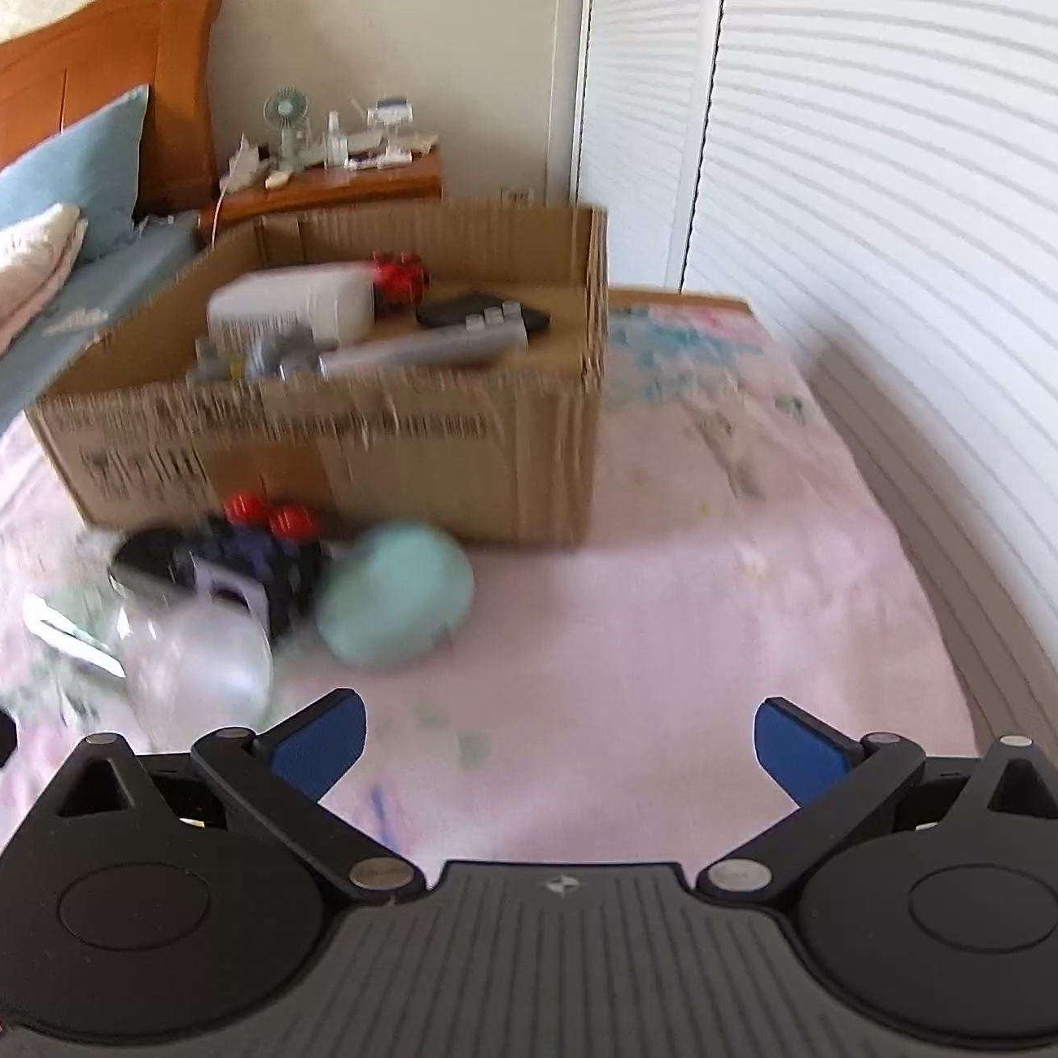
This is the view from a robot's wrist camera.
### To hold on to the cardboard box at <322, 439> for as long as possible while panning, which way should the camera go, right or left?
left

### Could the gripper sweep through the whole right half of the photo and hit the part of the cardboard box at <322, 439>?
no

